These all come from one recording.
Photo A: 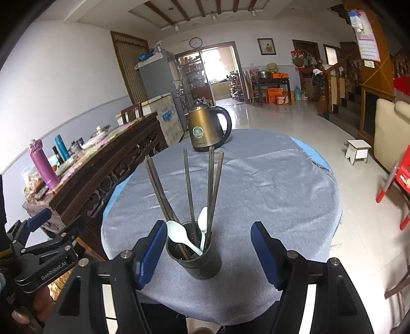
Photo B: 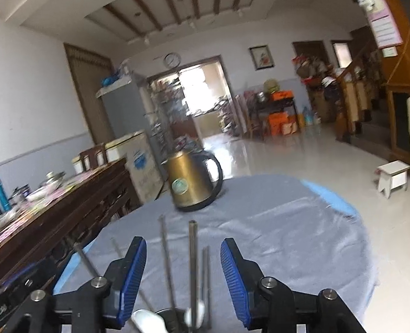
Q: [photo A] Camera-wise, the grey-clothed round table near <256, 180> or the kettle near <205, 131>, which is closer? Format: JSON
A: {"result": "grey-clothed round table"}
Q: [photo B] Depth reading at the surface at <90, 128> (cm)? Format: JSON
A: {"result_cm": 254}
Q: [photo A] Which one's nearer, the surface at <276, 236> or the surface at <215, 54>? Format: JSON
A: {"result": "surface at <276, 236>"}
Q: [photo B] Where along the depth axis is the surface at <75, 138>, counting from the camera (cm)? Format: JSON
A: {"result_cm": 217}
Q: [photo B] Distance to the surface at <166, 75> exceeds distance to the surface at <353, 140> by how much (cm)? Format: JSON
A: {"result_cm": 206}
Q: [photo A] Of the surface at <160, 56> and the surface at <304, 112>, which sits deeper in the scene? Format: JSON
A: {"result": "surface at <304, 112>"}
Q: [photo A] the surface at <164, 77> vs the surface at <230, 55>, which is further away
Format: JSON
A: {"result": "surface at <230, 55>"}
